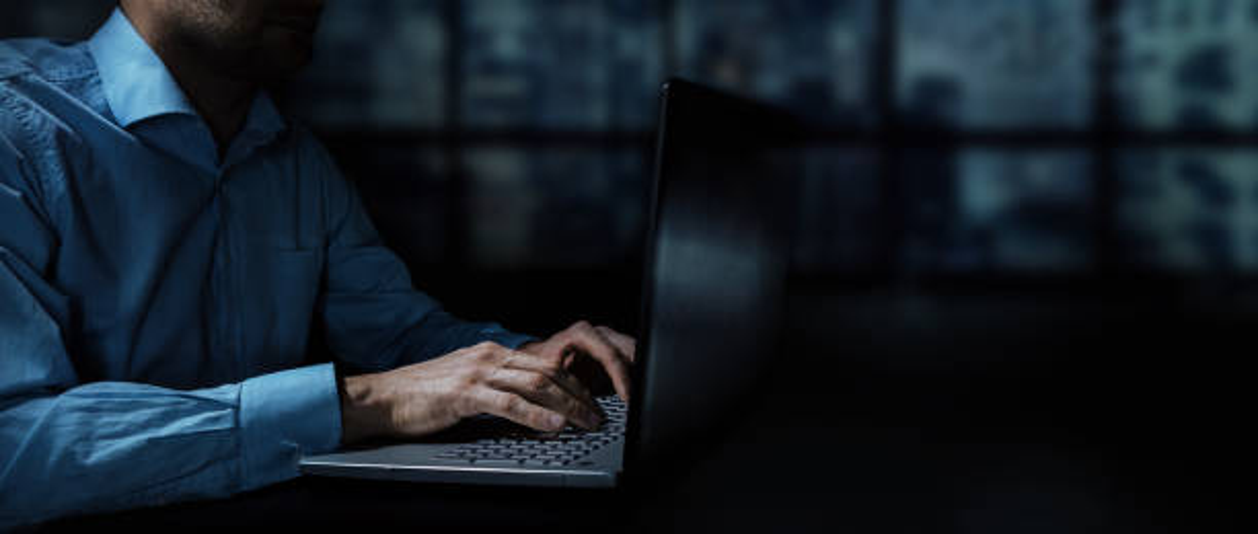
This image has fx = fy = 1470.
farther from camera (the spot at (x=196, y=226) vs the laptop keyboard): spot at (x=196, y=226)
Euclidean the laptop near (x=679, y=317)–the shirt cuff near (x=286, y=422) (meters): 0.247
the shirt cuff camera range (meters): 0.889
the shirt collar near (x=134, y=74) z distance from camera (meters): 1.075
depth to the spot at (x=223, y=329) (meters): 1.151
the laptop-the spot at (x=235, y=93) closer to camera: laptop
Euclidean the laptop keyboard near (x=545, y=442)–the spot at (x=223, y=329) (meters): 0.359
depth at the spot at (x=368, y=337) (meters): 1.355
